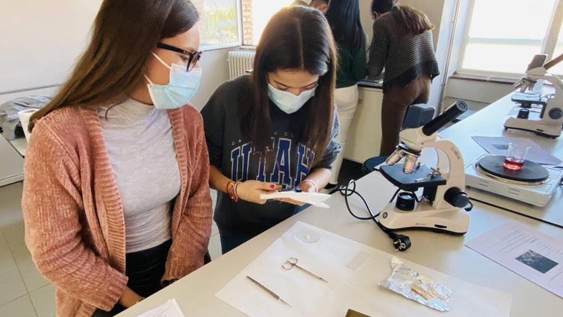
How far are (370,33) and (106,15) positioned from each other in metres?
2.89

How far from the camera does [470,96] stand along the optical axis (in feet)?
11.0

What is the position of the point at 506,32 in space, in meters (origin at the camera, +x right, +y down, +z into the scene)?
(1.87, -1.06, 3.19)

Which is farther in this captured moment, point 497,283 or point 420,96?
point 420,96

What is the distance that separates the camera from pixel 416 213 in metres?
1.02

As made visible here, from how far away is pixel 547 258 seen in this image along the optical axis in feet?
3.13

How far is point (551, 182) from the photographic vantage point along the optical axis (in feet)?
4.13

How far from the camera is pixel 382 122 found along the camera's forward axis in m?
2.90

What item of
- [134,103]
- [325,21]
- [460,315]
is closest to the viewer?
[460,315]

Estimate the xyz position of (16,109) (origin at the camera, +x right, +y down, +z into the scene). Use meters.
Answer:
(-1.83, -0.34, 2.24)

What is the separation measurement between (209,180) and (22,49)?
9.01 feet

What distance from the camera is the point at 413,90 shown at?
2.67 meters

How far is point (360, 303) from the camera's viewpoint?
75 centimetres

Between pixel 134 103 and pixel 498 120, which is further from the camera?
pixel 498 120

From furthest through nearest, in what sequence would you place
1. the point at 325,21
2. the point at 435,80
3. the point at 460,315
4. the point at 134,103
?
the point at 435,80 > the point at 325,21 > the point at 134,103 > the point at 460,315

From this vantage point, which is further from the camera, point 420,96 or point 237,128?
point 420,96

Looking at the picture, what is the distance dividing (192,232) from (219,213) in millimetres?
219

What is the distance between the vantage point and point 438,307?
0.76 m

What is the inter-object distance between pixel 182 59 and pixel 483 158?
1.18m

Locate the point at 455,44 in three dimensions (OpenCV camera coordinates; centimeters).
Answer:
(150, -99, 325)

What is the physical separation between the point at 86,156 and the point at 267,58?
0.58 meters

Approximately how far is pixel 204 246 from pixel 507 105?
227 cm

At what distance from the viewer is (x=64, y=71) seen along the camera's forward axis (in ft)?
10.1
